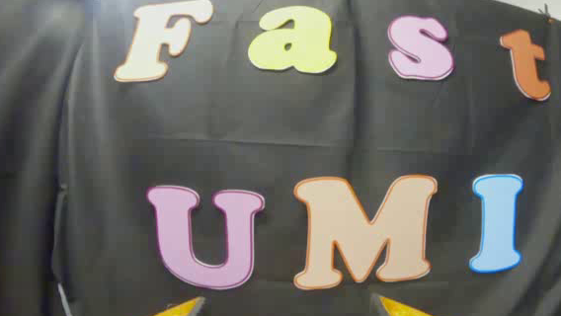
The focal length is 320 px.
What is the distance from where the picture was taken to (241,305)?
2.591 feet

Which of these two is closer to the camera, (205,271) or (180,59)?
(205,271)

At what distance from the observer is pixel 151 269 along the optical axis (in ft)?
2.722

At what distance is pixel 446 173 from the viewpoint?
0.814 metres

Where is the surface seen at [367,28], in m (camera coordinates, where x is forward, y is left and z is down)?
(0.923, -0.268, -0.475)

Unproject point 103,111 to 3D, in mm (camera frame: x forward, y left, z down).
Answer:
(939, 579, -182)

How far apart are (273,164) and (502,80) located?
0.796m

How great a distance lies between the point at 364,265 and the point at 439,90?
2.012 feet

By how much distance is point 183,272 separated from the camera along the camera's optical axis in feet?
2.695

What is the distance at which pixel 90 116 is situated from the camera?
0.937 meters

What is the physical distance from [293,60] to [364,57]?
212 mm

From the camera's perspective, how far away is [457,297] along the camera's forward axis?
739 mm

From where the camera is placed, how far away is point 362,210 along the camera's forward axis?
2.671ft

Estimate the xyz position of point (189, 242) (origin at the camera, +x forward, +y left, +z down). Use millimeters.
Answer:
(836, 253, 261)

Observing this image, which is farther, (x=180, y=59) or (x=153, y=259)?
(x=180, y=59)

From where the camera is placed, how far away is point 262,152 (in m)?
0.867

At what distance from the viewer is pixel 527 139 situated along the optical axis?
2.638 feet

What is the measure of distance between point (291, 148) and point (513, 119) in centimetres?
70.4

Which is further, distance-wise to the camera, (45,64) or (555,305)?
(45,64)

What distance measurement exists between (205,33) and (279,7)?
0.845 feet

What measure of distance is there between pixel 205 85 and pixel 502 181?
36.91 inches
